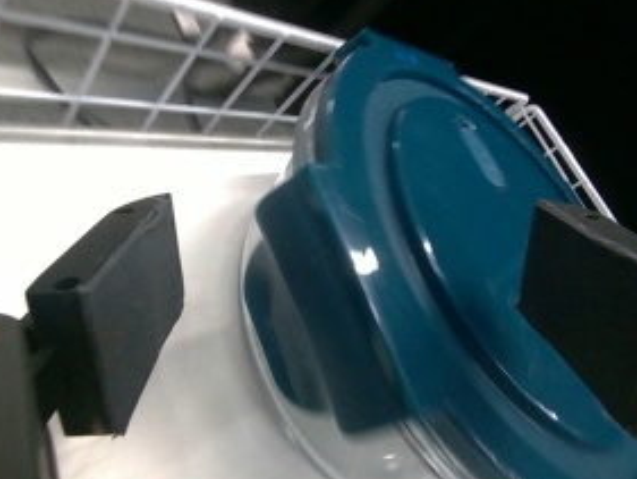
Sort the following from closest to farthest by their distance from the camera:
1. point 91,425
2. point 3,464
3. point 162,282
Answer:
point 3,464 < point 91,425 < point 162,282

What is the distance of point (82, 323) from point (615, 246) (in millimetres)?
86

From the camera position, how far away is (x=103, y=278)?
74mm

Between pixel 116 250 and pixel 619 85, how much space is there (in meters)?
1.101

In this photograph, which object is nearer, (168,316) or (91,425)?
(91,425)

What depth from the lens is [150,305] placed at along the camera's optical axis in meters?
0.093

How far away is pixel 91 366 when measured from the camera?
0.240 ft

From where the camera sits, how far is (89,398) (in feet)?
0.246

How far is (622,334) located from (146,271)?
0.273 feet

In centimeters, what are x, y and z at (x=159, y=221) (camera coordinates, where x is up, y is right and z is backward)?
(0.4, -3.1, -9.6)

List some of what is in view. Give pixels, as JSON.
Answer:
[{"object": "teal lid", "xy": [429, 264]}]

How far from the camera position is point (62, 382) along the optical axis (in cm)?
7.3

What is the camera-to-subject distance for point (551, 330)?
0.320 ft

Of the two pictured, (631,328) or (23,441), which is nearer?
(23,441)

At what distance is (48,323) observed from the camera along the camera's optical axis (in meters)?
0.070

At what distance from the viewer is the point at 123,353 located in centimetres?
8.1

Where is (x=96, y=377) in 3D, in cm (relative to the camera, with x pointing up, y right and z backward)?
(-2.1, -3.3, -7.4)
